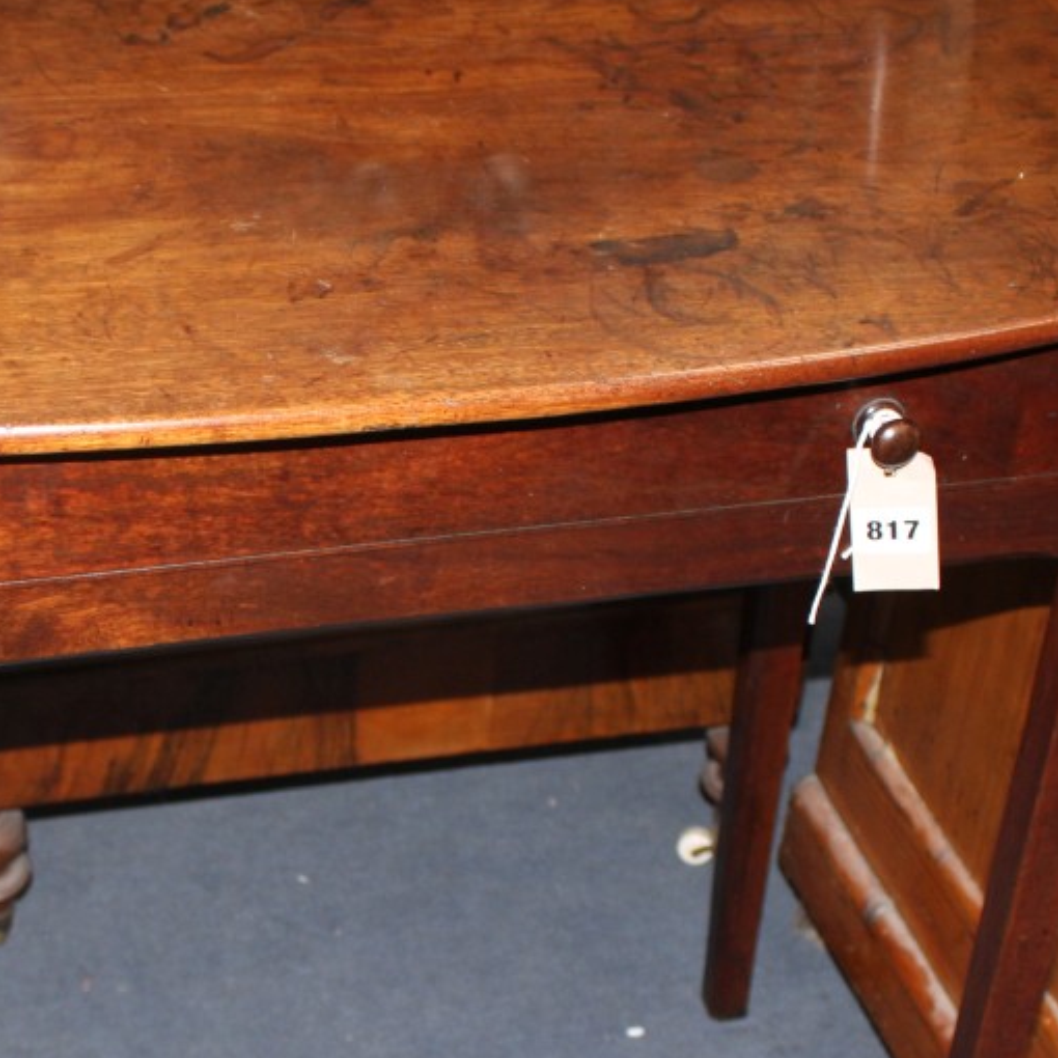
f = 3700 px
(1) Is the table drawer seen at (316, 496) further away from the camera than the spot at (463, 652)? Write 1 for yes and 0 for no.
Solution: 0
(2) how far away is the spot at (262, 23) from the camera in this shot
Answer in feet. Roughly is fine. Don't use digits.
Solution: six feet
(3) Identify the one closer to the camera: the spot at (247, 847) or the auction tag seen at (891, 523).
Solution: the auction tag seen at (891, 523)
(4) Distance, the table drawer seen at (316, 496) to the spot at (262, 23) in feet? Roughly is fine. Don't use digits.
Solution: one foot
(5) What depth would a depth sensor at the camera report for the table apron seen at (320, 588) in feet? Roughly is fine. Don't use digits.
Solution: five feet
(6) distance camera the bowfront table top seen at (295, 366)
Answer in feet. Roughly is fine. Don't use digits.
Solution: five feet
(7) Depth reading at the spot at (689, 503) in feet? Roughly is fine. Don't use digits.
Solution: five feet
